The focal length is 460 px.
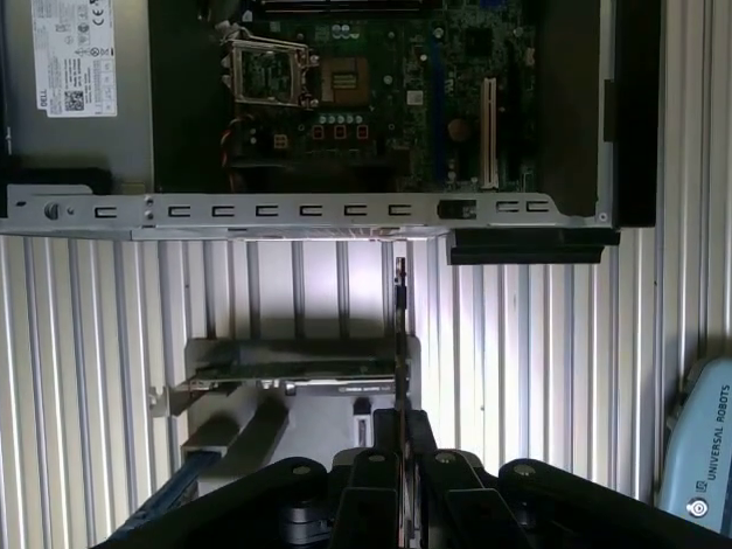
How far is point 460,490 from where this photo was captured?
0.311 feet

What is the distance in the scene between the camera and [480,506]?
0.088m

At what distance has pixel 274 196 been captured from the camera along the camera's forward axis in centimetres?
23.0

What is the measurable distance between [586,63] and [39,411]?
0.503m

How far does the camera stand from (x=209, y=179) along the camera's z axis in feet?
1.063

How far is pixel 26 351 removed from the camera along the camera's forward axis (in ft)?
1.327

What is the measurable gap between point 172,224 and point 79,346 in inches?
9.81

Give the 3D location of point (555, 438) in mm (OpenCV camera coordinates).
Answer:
(170, 148, 409)

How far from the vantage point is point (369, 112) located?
0.384 metres

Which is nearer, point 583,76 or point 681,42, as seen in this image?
point 583,76

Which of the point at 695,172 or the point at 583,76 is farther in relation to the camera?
the point at 695,172

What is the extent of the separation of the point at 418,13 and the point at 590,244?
0.248 metres

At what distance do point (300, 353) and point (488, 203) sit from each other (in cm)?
23.2

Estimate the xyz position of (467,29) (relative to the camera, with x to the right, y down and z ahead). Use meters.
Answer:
(0.084, -0.201, 0.379)

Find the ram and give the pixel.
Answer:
(401, 336)

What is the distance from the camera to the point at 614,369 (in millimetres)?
405

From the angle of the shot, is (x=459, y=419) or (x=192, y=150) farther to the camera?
(x=459, y=419)

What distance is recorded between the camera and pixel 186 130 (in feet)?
0.941
